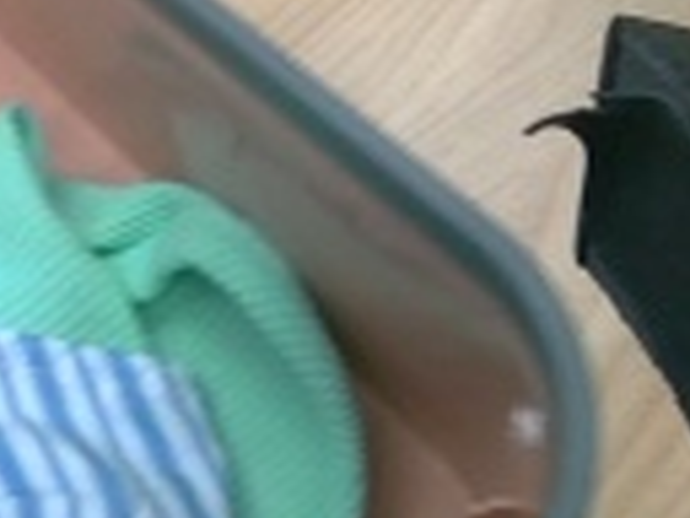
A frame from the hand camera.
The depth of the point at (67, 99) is 11.3 inches.
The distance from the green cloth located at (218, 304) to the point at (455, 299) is 2.9 inches.
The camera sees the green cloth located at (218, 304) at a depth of 9.6 inches.
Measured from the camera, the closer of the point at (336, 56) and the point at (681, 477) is the point at (681, 477).
